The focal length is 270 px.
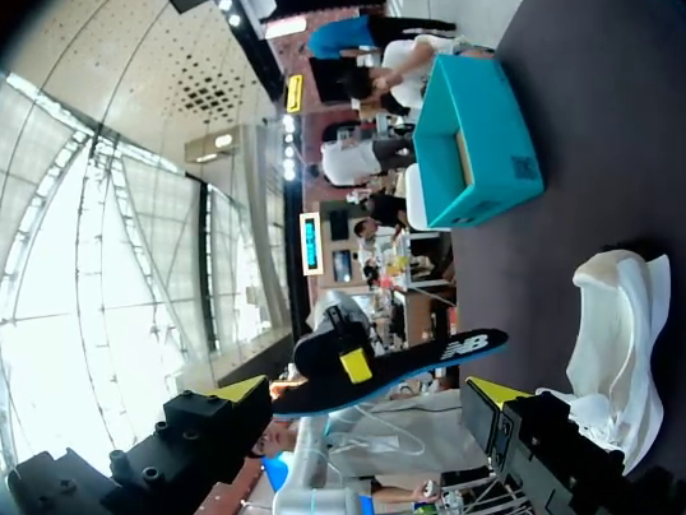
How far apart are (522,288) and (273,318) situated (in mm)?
7390

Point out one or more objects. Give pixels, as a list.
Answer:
- insole [432, 355]
- shoe [617, 329]

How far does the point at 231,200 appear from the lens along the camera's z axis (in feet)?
20.93

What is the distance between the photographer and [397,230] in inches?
119.88

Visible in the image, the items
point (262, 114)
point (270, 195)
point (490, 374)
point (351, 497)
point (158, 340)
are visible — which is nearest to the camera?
point (351, 497)

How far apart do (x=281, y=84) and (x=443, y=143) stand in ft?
22.06

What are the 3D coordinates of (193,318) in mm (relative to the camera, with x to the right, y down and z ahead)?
(-3232, 1200, 5007)

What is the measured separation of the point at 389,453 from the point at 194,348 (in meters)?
5.29

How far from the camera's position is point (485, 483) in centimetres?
138.1

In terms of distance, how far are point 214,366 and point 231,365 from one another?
1.812ft

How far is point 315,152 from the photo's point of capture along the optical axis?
678.8 cm

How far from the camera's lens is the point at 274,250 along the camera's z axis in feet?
24.16

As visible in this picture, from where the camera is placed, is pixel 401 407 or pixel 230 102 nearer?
pixel 401 407

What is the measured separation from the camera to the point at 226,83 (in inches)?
188.65

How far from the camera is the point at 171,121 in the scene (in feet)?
15.76

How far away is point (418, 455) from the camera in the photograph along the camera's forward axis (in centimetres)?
76.7

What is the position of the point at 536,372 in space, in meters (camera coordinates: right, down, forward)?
(0.375, 0.219, 0.389)

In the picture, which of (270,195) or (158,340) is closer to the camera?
(158,340)
